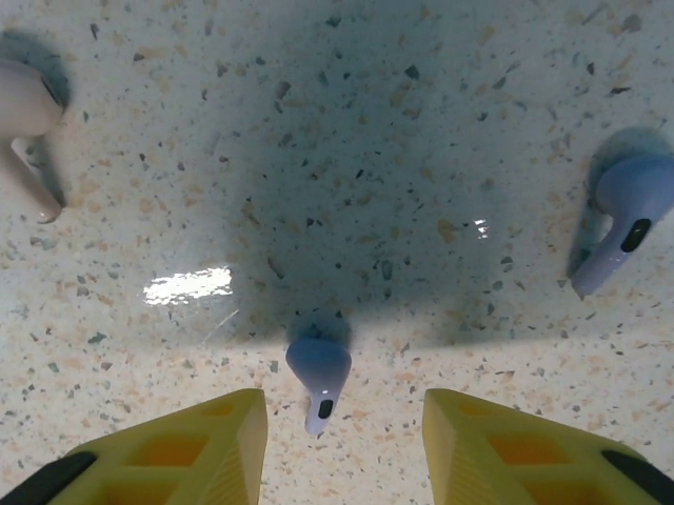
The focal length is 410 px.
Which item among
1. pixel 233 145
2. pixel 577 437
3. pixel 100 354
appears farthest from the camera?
pixel 100 354

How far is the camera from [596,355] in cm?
10.7

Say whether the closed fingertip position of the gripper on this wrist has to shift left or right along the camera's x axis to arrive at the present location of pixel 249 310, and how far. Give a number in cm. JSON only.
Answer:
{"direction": "left", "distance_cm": 2.4}

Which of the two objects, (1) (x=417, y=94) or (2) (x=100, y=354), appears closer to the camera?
(1) (x=417, y=94)

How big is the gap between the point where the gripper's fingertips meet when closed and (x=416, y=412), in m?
0.033

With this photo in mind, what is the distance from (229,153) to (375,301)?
4.9cm

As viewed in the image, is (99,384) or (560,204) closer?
(560,204)

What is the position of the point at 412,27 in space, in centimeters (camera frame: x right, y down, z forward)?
(1.4, -4.3, 7.7)

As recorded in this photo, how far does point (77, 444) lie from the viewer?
12.6cm

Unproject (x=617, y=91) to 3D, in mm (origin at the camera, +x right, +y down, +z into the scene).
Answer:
(55, -33, 81)

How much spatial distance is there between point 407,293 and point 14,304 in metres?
0.101

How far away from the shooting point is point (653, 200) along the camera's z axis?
79mm

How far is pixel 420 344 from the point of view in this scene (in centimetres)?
10.7

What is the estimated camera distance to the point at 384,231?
0.310ft

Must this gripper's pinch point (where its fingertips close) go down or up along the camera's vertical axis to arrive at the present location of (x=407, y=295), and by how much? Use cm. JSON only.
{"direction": "up", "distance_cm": 2.5}

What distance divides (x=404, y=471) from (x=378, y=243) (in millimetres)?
77

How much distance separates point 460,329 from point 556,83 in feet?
0.195

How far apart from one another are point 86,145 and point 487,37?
0.085 m

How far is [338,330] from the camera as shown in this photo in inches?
4.17

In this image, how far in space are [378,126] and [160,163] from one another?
4.8 cm

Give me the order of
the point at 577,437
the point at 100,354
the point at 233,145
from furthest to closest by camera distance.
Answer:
the point at 100,354, the point at 233,145, the point at 577,437

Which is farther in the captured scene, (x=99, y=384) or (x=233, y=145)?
(x=99, y=384)

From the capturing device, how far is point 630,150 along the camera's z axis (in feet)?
0.281

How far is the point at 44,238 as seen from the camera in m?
0.098

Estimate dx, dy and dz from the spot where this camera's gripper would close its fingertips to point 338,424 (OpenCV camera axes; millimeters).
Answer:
(-1, 14, 26)

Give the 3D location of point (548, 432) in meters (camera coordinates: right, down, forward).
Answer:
(0.035, 0.030, 0.069)

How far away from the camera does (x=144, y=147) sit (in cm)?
8.8
